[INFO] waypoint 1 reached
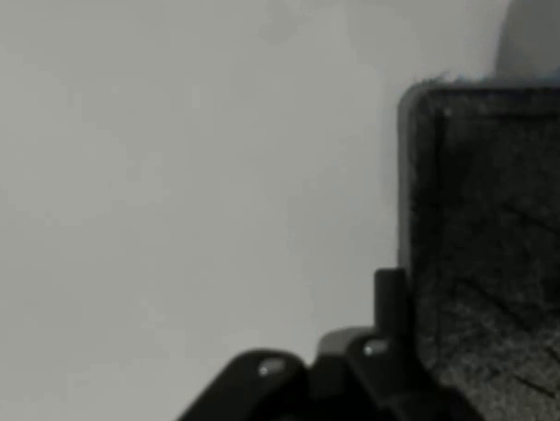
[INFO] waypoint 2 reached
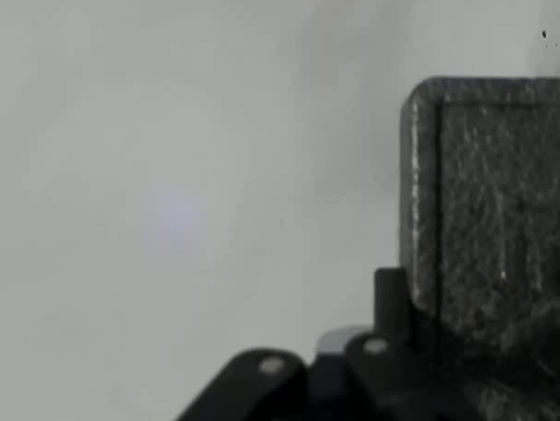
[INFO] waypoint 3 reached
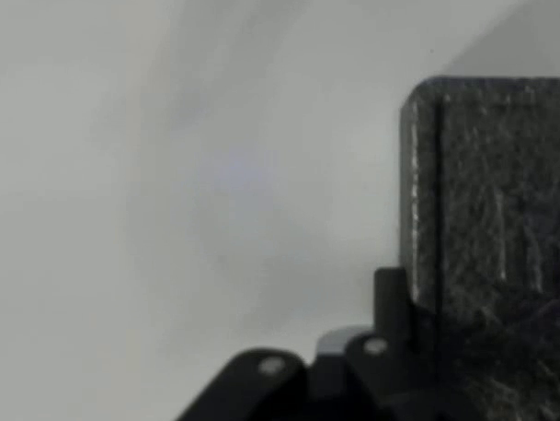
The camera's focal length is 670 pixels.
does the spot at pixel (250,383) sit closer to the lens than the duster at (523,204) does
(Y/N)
Y
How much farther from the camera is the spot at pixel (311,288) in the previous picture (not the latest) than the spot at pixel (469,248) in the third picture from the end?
10.2 centimetres
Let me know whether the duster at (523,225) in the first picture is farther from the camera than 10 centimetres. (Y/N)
Y
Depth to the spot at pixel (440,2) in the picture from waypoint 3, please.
around 17.8 centimetres
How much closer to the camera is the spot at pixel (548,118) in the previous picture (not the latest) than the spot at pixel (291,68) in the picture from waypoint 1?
4.2 centimetres
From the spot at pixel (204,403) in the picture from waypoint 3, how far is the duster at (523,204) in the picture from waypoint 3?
around 8.2 centimetres
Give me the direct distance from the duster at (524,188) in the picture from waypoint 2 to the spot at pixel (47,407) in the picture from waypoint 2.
around 15.0 centimetres
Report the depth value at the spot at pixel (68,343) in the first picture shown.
around 19.5 centimetres
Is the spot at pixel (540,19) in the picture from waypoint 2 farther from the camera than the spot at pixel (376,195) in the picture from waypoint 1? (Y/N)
Y
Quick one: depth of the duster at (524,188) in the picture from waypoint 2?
around 14.5 centimetres
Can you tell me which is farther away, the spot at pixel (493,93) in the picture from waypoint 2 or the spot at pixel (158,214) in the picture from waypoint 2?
the spot at pixel (158,214) in the picture from waypoint 2
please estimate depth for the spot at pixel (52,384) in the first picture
around 19.6 centimetres
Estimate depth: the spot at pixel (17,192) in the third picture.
around 15.2 centimetres
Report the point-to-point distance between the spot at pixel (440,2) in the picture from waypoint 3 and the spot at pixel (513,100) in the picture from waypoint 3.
around 4.5 centimetres
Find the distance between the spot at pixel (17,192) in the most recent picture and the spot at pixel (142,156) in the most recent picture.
around 2.6 centimetres
